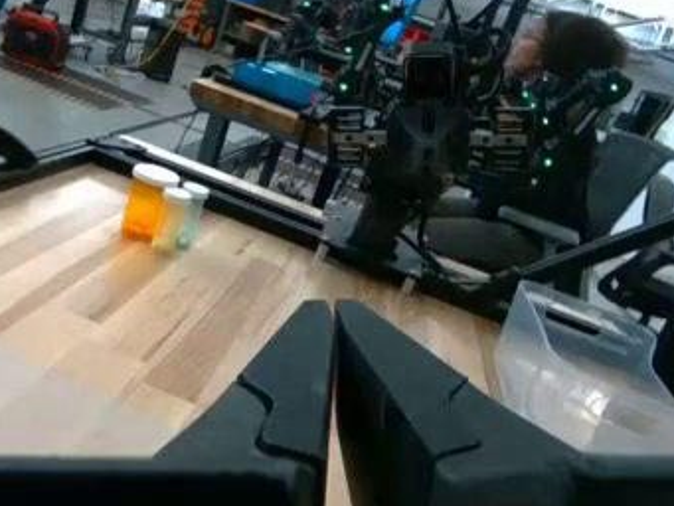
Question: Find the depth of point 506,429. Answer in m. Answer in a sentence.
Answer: I'd estimate 0.07 m.

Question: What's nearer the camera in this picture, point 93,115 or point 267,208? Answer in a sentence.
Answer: It looks like point 267,208 is nearer.

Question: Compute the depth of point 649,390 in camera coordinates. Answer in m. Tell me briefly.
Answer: Roughly 0.72 m from the viewpoint.

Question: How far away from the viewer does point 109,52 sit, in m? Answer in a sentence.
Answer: That's 5.28 m.

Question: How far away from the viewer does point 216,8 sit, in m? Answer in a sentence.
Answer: The camera is 5.10 m from point 216,8.

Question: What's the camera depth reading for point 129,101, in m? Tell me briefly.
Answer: Roughly 4.83 m from the viewpoint.

